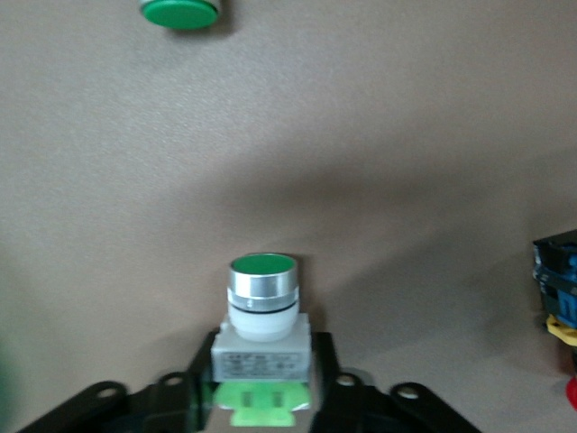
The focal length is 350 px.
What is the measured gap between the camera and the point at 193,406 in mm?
110

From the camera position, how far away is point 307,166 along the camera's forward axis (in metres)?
0.143

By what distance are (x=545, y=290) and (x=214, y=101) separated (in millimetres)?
163

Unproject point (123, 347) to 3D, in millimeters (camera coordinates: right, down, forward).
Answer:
(-78, 60, 162)

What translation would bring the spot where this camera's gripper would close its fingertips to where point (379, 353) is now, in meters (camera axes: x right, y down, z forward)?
(0.052, 0.001, 0.001)

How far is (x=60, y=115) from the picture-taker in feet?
0.447

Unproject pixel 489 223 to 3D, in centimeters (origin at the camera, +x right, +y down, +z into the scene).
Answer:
(8.6, 0.1, 15.0)

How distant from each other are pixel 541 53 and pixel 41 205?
0.209 metres

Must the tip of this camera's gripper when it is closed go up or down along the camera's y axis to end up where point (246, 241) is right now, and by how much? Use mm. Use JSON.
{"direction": "up", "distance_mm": 53}

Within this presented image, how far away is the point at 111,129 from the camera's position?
138 millimetres

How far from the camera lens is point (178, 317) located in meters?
0.159

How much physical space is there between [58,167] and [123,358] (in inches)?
3.58

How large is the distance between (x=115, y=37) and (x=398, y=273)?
0.149 m

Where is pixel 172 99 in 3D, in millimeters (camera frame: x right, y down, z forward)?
(-46, -47, 136)

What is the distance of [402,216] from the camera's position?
14.9cm

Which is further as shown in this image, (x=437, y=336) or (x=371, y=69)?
(x=437, y=336)

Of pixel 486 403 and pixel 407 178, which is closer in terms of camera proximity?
pixel 407 178

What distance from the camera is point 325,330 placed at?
0.534 ft

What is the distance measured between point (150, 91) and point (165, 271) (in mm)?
75

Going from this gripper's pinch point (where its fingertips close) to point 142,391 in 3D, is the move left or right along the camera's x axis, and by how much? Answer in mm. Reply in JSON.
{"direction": "left", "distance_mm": 40}

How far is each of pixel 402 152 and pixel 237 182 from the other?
6.9cm

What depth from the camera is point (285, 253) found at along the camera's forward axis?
0.153 m

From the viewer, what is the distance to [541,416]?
6.91 inches

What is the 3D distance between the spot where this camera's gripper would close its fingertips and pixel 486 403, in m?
0.112
